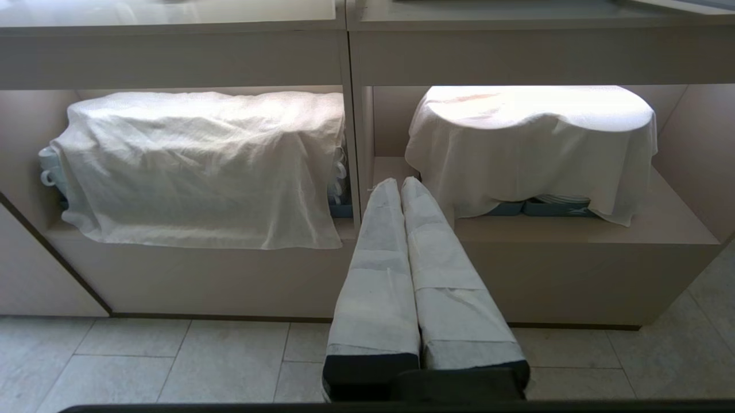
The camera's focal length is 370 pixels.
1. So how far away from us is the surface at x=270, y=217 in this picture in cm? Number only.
90.6
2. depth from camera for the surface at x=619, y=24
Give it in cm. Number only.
54.1
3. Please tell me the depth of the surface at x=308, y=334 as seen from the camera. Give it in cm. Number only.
116.4
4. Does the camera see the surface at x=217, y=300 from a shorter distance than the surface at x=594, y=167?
No
